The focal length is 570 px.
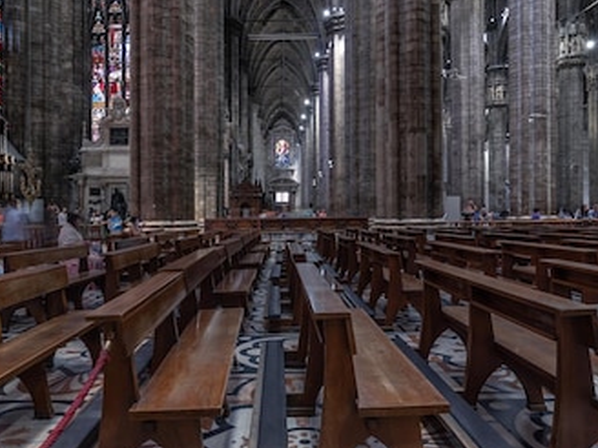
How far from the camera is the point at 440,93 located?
43.8ft

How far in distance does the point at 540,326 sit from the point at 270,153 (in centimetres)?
7439

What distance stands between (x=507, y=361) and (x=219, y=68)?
2336cm

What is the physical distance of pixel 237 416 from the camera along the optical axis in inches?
131

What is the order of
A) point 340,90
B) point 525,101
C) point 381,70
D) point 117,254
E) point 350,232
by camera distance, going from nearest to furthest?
point 117,254 < point 350,232 < point 381,70 < point 525,101 < point 340,90

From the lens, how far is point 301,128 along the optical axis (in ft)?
234

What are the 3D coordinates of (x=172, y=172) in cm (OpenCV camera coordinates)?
(-285, -118, 1270)

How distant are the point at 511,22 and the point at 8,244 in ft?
62.1

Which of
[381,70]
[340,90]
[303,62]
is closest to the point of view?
[381,70]

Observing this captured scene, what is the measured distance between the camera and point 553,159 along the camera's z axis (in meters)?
20.6

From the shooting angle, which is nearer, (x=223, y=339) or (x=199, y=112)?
(x=223, y=339)

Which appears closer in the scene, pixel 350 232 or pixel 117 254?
pixel 117 254

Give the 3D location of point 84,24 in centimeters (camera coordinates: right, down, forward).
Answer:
(-970, -904, 2506)

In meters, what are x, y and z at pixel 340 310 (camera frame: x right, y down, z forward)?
(0.15, 0.32, 2.21)

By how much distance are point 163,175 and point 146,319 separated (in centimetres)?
1036

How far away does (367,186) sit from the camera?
2300 cm

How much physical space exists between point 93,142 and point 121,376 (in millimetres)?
23343

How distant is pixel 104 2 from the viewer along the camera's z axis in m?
26.1

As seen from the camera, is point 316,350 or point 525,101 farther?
point 525,101

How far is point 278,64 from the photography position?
2357 inches

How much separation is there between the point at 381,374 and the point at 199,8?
2316cm

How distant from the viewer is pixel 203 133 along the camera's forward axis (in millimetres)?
23300

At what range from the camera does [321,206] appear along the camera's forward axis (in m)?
39.1
